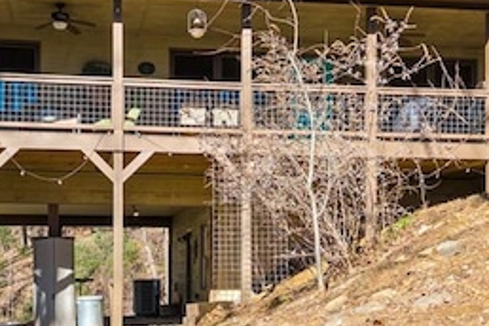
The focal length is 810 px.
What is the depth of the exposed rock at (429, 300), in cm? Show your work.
Endpoints: (412, 305), (451, 296)
Physical size ≈ 32.1 cm
Size in the image = √((451 - 412)² + (305 - 296)²) = 40 px
Depth = focal length · physical size / size in the image = 810 · 32.1 / 40 = 650.0 cm
